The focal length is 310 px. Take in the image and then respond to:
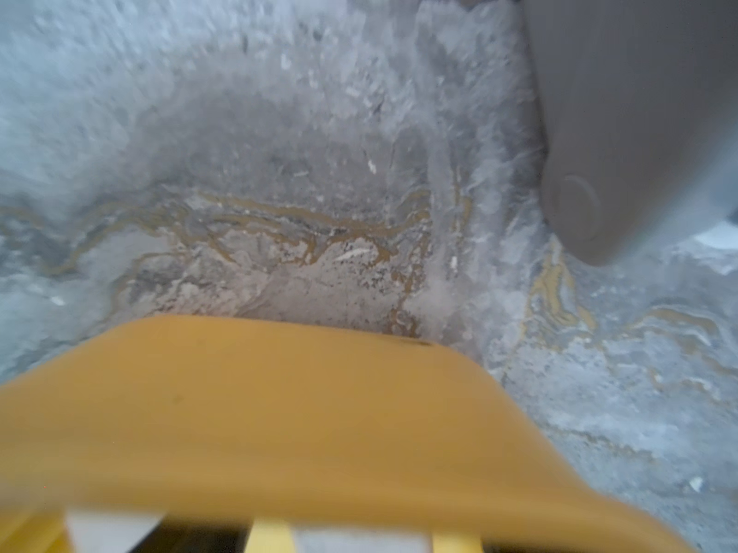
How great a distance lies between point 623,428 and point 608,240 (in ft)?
0.26

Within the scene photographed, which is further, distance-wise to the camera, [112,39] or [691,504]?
[691,504]

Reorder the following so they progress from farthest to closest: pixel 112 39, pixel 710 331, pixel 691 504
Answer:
pixel 691 504 → pixel 710 331 → pixel 112 39

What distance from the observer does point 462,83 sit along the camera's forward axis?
0.263ft

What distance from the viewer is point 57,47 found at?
0.251 ft

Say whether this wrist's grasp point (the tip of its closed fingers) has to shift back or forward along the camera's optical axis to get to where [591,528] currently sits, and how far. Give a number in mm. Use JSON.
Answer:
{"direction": "back", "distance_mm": 48}

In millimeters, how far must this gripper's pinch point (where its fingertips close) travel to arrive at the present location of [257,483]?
57

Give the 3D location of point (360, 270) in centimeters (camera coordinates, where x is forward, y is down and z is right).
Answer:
(9.3, -0.2, -0.3)

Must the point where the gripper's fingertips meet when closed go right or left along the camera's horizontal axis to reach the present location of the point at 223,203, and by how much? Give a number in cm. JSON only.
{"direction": "left", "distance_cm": 4.2}

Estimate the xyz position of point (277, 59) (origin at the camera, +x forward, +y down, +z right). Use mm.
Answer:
(78, -51, -23)

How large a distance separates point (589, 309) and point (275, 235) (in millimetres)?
100

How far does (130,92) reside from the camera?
0.08 m

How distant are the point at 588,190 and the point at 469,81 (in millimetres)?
39

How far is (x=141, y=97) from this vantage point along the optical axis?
80mm

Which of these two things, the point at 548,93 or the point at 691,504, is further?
the point at 691,504

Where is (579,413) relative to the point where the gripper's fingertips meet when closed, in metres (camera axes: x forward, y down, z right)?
(0.014, -0.005, 0.073)

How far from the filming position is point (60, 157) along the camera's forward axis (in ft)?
0.27

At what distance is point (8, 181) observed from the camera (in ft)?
0.28

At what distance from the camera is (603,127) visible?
6.5 cm

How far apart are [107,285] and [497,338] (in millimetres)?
121

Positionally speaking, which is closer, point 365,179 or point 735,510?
point 365,179

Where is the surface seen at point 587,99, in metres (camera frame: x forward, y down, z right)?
(0.067, -0.036, 0.048)

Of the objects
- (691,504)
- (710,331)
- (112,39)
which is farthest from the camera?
(691,504)

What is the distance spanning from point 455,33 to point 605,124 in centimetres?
4.1

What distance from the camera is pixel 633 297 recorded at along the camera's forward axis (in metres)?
0.10

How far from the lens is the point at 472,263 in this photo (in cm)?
9.3
